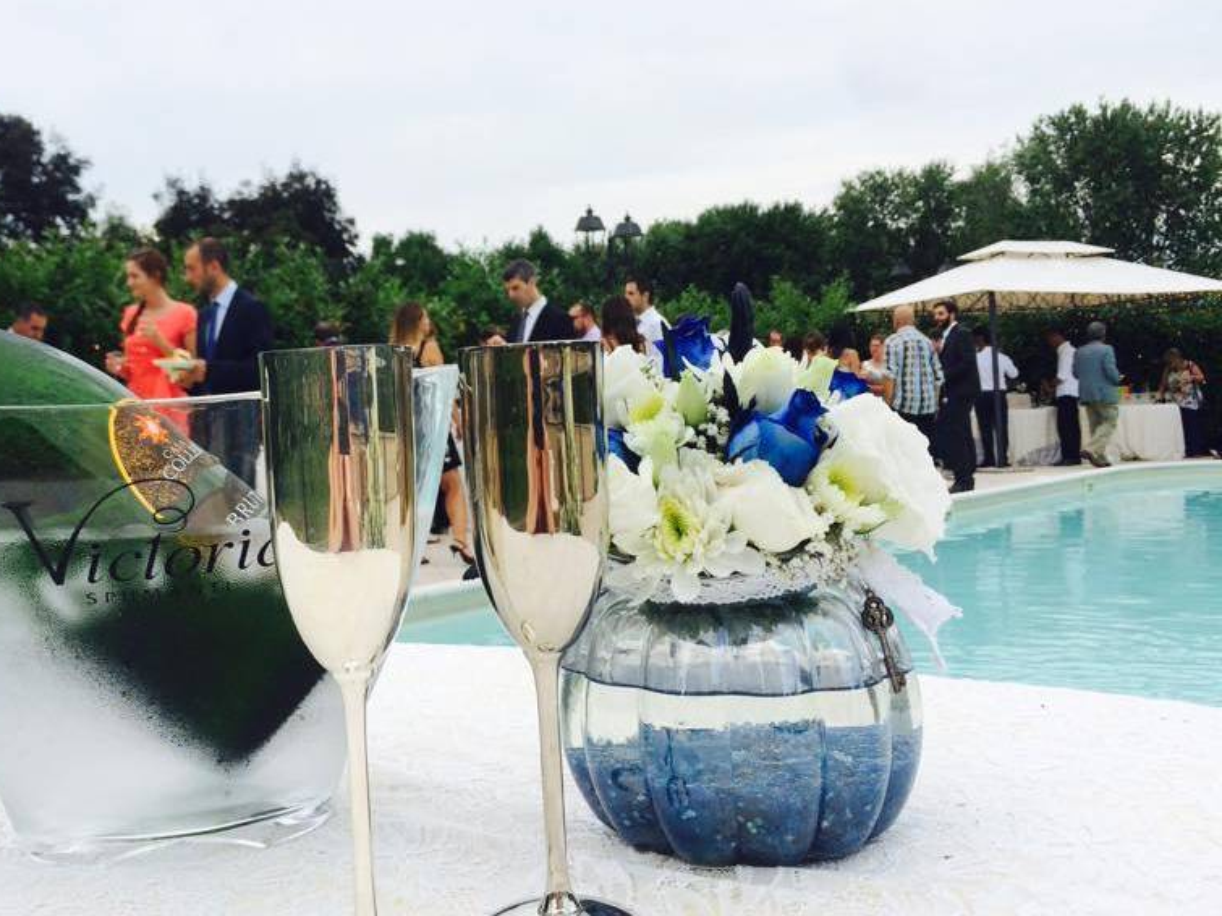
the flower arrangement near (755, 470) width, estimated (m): 0.153
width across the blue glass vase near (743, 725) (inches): 6.1
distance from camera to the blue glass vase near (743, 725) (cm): 77.0
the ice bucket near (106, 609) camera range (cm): 79.1
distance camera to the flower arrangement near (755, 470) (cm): 77.0
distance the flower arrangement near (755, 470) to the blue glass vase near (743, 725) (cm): 11.2
